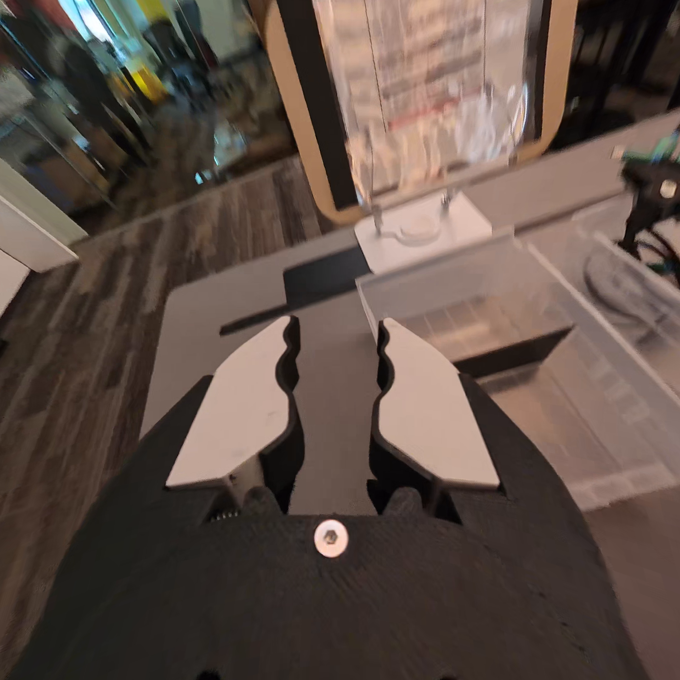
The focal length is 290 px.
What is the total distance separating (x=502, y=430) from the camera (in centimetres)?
7.4

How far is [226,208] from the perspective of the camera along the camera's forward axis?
234.6 cm

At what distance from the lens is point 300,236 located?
6.145ft

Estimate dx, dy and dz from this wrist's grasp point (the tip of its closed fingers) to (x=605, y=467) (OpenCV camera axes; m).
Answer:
(0.277, 0.142, 0.153)

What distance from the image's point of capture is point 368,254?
0.55 m

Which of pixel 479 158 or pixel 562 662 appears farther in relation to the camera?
pixel 479 158

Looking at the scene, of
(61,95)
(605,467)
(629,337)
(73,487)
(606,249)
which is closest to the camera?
(605,467)

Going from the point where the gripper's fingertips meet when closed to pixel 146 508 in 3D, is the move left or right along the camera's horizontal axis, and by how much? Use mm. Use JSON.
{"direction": "left", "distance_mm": 39}

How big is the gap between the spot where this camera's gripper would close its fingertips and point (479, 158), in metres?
0.39

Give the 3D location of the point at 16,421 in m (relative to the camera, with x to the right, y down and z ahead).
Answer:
(-1.818, 0.459, 1.603)

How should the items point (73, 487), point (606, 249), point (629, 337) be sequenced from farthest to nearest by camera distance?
point (73, 487) → point (629, 337) → point (606, 249)

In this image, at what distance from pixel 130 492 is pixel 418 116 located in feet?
1.48

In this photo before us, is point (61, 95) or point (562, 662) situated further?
point (61, 95)

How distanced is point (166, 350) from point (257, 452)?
570 millimetres

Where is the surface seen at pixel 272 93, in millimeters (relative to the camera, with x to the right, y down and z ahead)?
(-843, -3076, 3563)

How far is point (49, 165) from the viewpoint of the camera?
8.146 ft

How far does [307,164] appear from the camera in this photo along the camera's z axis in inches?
14.76

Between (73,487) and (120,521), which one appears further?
(73,487)

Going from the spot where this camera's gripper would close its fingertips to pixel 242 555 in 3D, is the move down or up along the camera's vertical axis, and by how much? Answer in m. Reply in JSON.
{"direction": "down", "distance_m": 0.045}

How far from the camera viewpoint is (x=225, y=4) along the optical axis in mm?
4522

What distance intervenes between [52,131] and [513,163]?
4336 mm

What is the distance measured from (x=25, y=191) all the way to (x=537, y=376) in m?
3.71

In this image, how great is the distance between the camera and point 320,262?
1.892ft

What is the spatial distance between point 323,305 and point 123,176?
4298mm

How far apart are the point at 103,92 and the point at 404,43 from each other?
484.2 cm

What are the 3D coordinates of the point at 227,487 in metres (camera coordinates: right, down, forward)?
(-0.024, 0.032, 0.062)

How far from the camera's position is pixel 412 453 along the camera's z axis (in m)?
0.07
